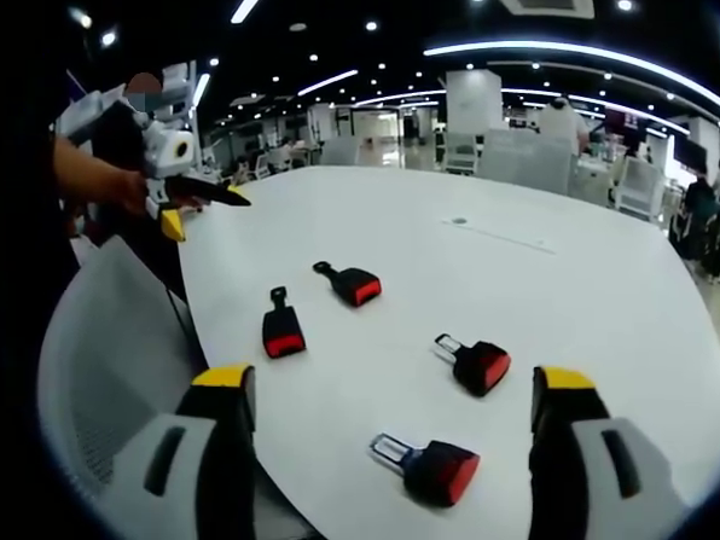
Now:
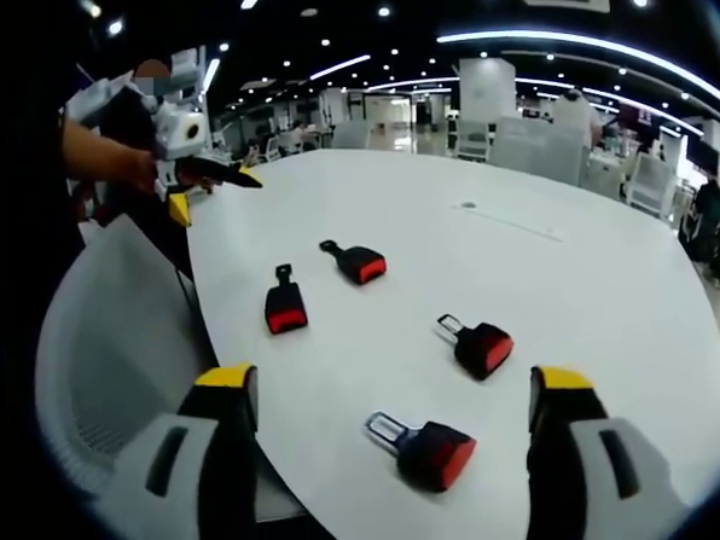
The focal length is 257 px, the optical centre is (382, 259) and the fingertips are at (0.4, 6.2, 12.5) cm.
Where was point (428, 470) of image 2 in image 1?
[435, 487]
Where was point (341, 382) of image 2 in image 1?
[342, 404]
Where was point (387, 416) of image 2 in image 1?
[391, 437]
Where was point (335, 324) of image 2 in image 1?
[333, 347]
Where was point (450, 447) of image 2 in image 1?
[454, 464]
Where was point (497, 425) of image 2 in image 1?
[498, 440]
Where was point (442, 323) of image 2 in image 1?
[440, 342]
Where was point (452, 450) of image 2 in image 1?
[457, 466]
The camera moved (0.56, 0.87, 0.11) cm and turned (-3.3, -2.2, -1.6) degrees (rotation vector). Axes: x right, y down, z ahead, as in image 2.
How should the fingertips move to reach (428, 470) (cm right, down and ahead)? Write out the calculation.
Same point in image 1: (435, 487)
Lens distortion: too large to triangulate
Estimated depth ≈ 13.2 cm
Right of the camera ≈ 3.2 cm
Down from the camera ≈ 14.7 cm
Offset = (right, down, depth) - fingertips = (3.2, 14.7, 13.2) - (0.4, 6.2, 12.5) = (2.8, 8.5, 0.7) cm
Between the fingers? no
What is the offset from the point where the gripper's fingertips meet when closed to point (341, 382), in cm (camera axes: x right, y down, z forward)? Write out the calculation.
Same point in image 1: (342, 404)
Lens distortion: too large to triangulate
Estimated depth ≈ 22.9 cm
Right of the camera ≈ -4.0 cm
Down from the camera ≈ 12.0 cm
Offset = (right, down, depth) - fingertips = (-4.0, 12.0, 22.9) - (0.4, 6.2, 12.5) = (-4.4, 5.8, 10.4) cm
Between the fingers? no
